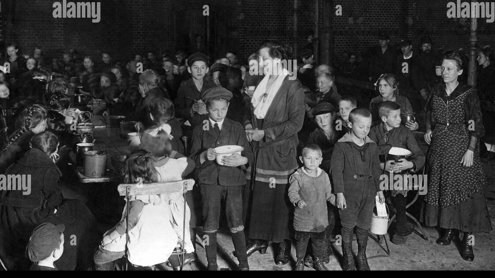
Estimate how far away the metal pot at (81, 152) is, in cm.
438.3
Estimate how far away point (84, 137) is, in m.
4.461
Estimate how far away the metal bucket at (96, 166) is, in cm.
400.4
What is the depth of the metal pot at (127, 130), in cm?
457.8
